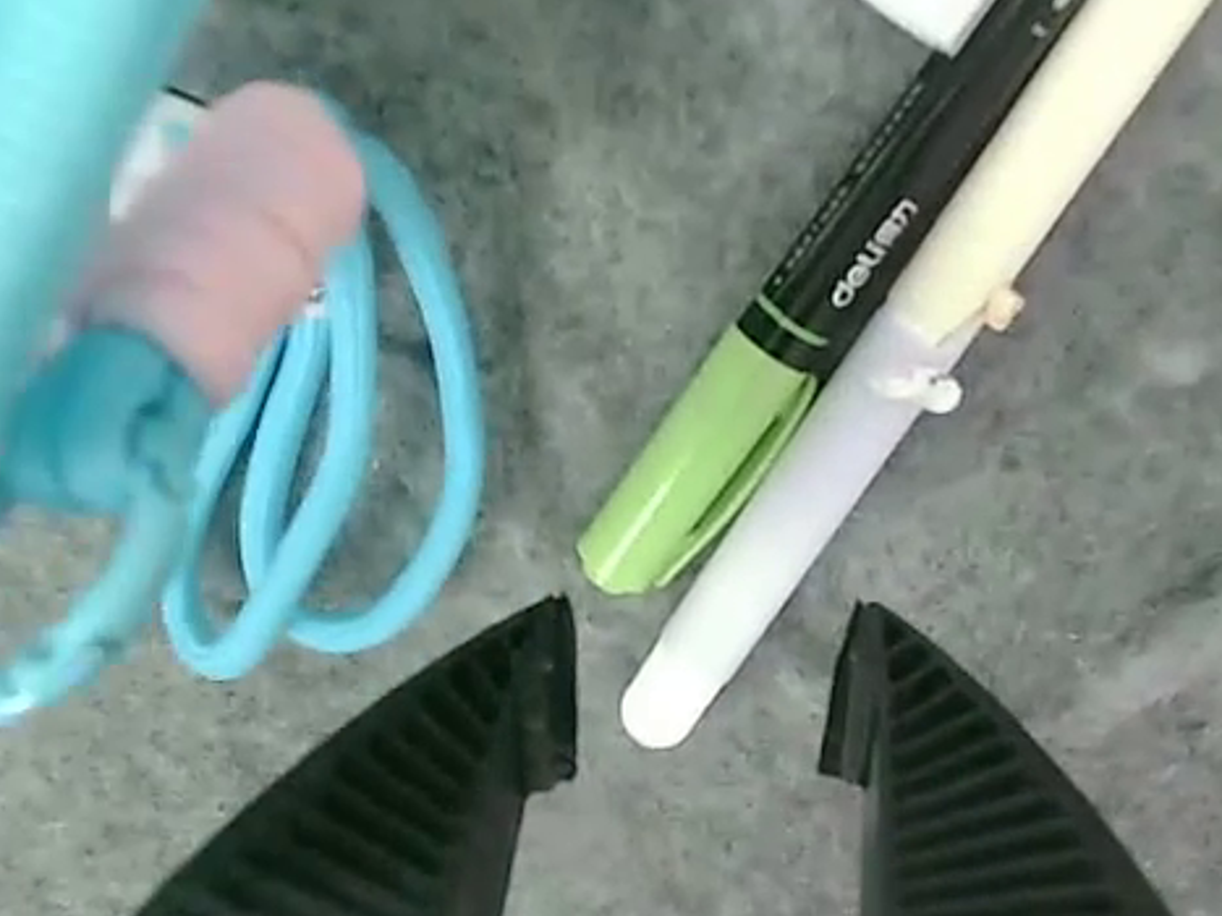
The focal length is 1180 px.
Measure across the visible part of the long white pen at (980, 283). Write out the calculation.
True size: about 1.4 cm
Endpoints: (924, 245), (1015, 307)
Size in pixels = sqrt((1015 - 924)^2 + (307 - 245)^2) = 110 px
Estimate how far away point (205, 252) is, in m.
0.099
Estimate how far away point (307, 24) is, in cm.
14.3
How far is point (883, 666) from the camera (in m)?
0.121
